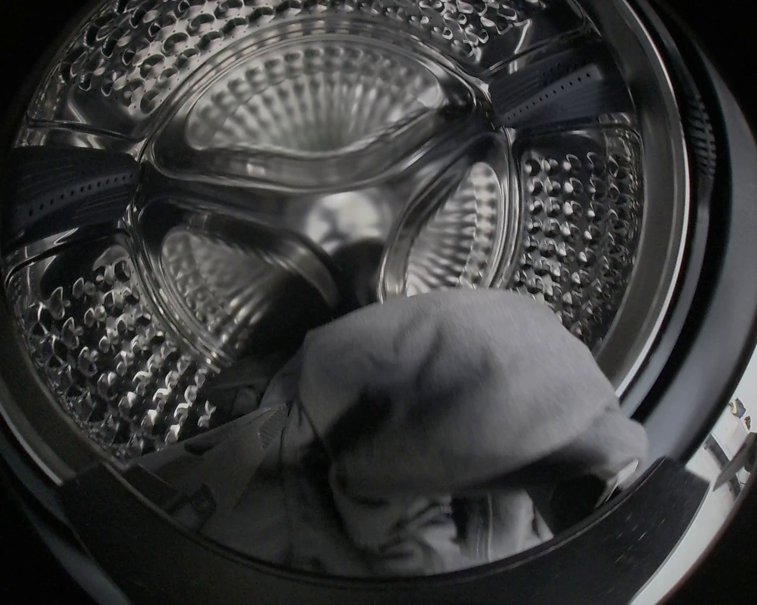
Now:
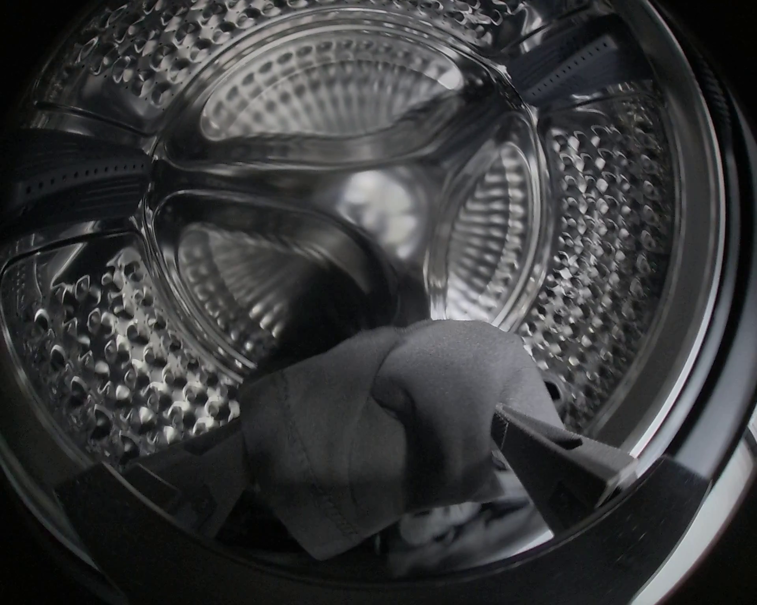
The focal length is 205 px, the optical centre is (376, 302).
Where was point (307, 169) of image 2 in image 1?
[280, 186]
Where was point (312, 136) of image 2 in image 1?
[287, 154]
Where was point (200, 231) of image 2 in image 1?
[182, 232]
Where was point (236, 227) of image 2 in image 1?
[214, 233]
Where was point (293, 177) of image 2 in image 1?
[267, 192]
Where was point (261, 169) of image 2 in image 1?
[241, 186]
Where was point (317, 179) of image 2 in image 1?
[288, 196]
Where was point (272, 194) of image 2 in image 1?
[248, 207]
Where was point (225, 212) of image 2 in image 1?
[206, 218]
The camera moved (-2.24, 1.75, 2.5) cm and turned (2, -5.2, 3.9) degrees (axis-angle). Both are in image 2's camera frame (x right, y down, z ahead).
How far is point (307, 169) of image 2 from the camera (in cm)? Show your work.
In image 1: (280, 186)
Lens distortion: too large to triangulate
Depth by eye ≈ 15.3 cm
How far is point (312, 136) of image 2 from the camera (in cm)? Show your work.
In image 1: (287, 154)
Lens distortion: too large to triangulate
Depth by eye ≈ 14.5 cm
